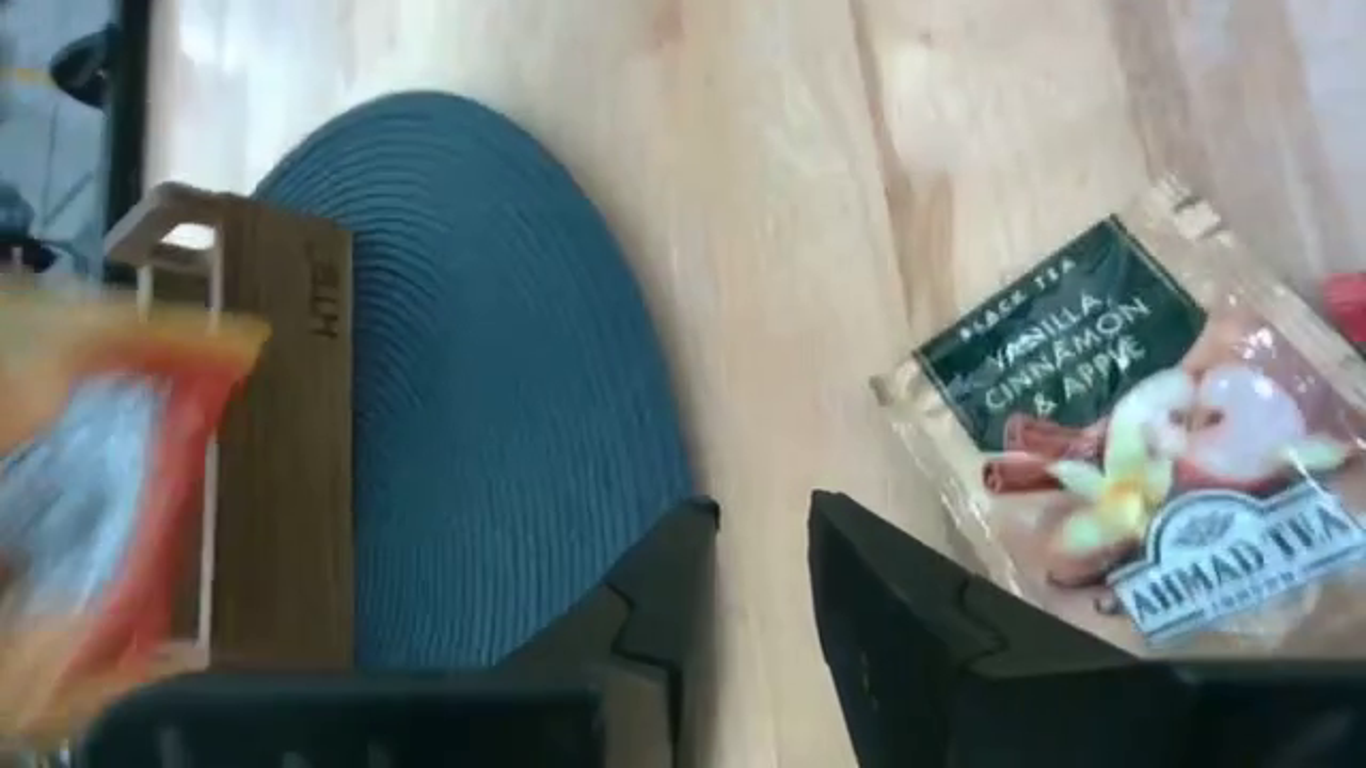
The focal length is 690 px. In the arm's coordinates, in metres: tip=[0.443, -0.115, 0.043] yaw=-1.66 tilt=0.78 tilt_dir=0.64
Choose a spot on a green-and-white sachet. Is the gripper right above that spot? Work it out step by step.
Green-and-white sachet: at (1132, 449)
Going straight down, the gripper lands at: (858, 517)
Error right in the picture ≈ 0.051 m
Error up in the picture ≈ 0.011 m
Picture right, in the arm's axes = (cos(yaw), sin(yaw)) = (cos(-1.66), sin(-1.66)) = (-0.089, -0.996)
Picture up, in the arm's axes = (-sin(yaw), cos(yaw)) = (0.996, -0.089)
Move = error right · picture right + error up · picture up = 0.051 · (-0.089, -0.996) + 0.011 · (0.996, -0.089) = (0.006, -0.052) m
Goal = tip + move = (0.443, -0.115) + (0.006, -0.052) = (0.449, -0.167) m
Length of the move = √(0.006² + (-0.052)²) = 0.052 m
Lined up (within 0.02 m)? 0.052 ≥ 0.02, so no
